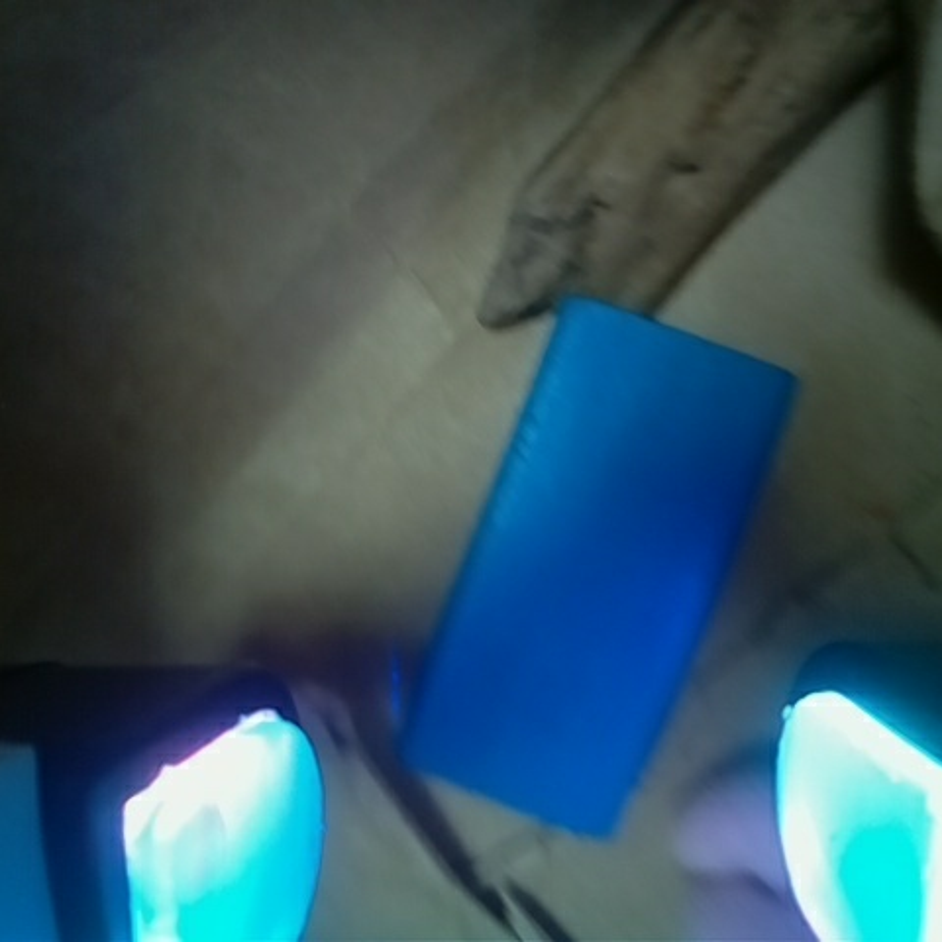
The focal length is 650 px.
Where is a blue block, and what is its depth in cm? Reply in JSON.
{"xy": [638, 456], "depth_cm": 7.6}
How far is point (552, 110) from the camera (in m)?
0.083
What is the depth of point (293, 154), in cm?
7.7
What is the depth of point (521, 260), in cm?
7.8
